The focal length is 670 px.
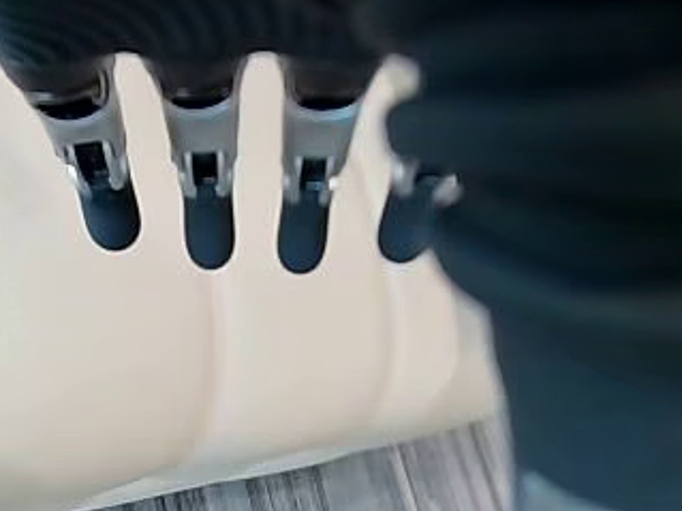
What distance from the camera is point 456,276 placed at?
0.210ft

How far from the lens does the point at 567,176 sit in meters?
0.052

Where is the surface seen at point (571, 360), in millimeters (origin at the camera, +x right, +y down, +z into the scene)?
(19, 9, 55)

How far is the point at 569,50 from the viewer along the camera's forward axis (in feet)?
0.166

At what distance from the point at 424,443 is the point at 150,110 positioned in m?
0.898

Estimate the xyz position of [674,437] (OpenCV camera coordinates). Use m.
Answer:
(0.026, 0.014, 0.052)

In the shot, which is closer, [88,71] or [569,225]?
[569,225]

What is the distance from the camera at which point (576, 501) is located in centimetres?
5.9

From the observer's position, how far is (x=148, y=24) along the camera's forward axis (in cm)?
9.0

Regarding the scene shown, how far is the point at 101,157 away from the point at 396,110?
95 mm

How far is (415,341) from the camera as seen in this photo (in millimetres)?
572

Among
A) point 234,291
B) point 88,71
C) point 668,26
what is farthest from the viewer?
point 234,291

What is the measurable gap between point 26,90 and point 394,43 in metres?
0.080

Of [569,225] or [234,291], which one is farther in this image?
[234,291]

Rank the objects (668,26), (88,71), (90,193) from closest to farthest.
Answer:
1. (668,26)
2. (88,71)
3. (90,193)

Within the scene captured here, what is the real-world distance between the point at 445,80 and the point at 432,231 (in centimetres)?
1.4

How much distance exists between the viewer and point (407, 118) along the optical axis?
0.064 meters

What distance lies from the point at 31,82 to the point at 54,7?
0.029 metres

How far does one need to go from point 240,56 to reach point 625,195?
6.2cm

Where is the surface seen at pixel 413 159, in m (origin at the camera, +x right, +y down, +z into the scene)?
(0.007, -0.009, 0.068)

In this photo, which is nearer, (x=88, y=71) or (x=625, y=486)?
(x=625, y=486)

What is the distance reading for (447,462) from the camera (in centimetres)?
118.5

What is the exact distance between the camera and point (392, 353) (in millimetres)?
550
